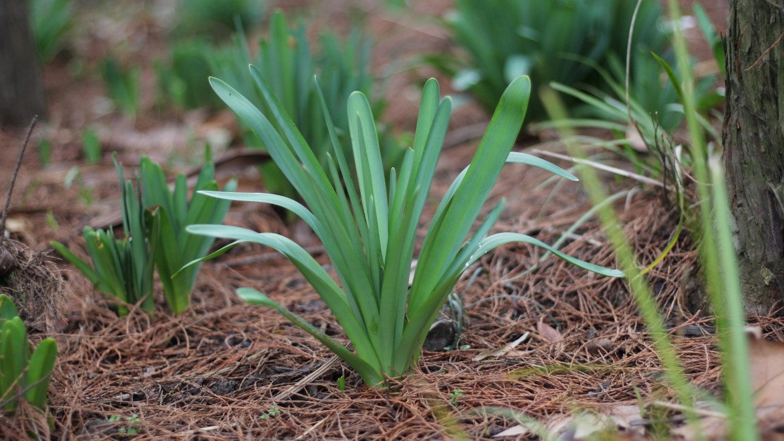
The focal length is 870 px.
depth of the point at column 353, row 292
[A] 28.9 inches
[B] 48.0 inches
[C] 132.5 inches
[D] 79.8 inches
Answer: [A]
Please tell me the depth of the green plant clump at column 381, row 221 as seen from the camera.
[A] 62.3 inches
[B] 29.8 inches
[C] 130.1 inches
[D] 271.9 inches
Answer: [B]
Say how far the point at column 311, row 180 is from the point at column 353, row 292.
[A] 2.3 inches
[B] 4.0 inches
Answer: [B]
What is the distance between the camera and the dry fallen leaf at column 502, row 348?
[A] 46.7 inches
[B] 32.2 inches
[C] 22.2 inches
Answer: [B]
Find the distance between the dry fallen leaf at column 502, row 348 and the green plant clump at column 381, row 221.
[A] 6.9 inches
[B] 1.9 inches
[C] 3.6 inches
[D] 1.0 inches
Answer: [A]
